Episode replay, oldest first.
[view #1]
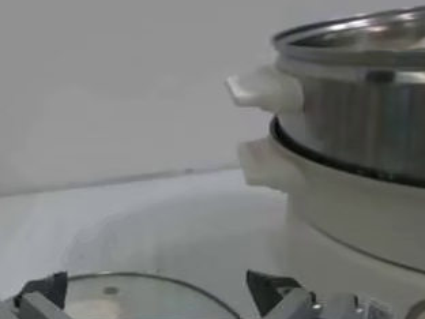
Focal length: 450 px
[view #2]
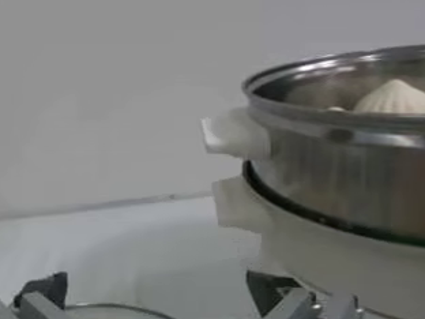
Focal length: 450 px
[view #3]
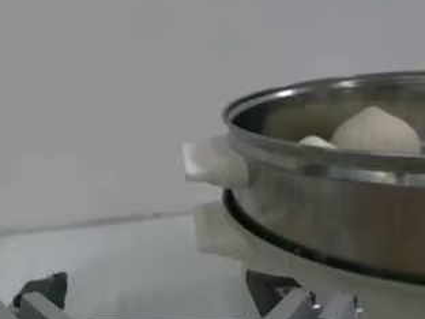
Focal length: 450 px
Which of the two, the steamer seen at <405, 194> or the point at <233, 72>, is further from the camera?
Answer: point at <233, 72>
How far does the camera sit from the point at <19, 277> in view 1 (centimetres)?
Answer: 45.7
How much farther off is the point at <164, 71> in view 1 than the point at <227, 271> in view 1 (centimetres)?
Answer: 20.5
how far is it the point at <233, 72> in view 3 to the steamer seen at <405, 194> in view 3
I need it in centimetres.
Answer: 45.6
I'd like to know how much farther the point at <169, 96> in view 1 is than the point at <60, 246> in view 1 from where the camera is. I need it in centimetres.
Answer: 15.4
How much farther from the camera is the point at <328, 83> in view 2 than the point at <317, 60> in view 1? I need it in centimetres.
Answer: 18.2
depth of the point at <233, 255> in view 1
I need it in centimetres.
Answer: 48.2
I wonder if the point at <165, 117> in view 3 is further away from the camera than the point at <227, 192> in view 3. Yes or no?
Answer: yes
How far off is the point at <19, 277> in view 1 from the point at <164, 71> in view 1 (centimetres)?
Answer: 35.4
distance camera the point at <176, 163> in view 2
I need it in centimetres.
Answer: 70.5
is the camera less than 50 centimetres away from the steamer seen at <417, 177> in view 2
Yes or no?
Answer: yes
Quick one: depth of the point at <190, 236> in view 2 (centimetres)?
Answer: 59.8
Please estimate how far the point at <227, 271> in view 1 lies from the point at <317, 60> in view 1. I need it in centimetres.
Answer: 24.5
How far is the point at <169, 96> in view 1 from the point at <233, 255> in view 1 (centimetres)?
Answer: 28.5
